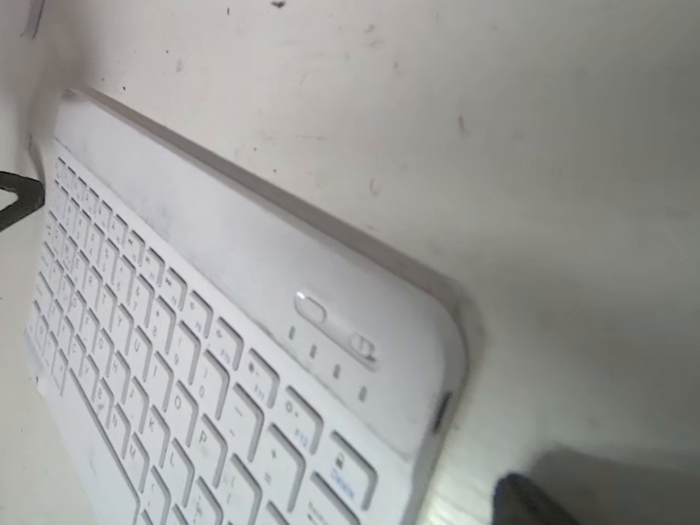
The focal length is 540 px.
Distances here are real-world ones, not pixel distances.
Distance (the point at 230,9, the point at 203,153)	4.5 centimeters.
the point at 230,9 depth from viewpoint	16.6 centimeters.
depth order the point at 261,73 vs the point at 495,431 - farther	The point at 261,73.
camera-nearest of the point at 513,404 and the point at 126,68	The point at 513,404.
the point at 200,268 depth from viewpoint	17.6 centimeters.
